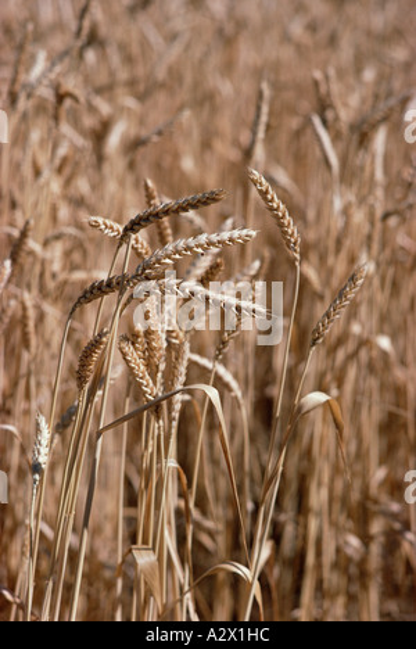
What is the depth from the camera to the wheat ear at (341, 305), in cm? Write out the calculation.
Opposite edges: (367, 265), (310, 346)
True span across the line of sight ~ 7.9 cm
Span in pixels = sqrt((367 - 310)**2 + (346 - 265)**2) = 99 px
Focal length ~ 2080 px
Distance from the camera = focal length * true span / span in pixels = 2080 * 7.9 / 99 = 166.0 cm
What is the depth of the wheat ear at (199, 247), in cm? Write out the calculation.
Opposite edges: (128, 281), (256, 231)
True span across the line of sight ~ 10.5 cm
Span in pixels = sqrt((256 - 128)**2 + (281 - 231)**2) = 137 px
Distance from the camera = focal length * true span / span in pixels = 2080 * 10.5 / 137 = 159.4 cm
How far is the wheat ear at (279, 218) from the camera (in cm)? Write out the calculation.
Opposite edges: (250, 168), (299, 260)
True span across the line of sight ~ 8.4 cm
Span in pixels = sqrt((299 - 250)**2 + (260 - 168)**2) = 104 px
Distance from the camera = focal length * true span / span in pixels = 2080 * 8.4 / 104 = 168.0 cm
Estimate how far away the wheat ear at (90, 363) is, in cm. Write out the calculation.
Opposite edges: (107, 328), (77, 388)
True span across the line of sight ~ 5.3 cm
Span in pixels = sqrt((107 - 77)**2 + (388 - 328)**2) = 67 px
Distance from the camera = focal length * true span / span in pixels = 2080 * 5.3 / 67 = 164.5 cm
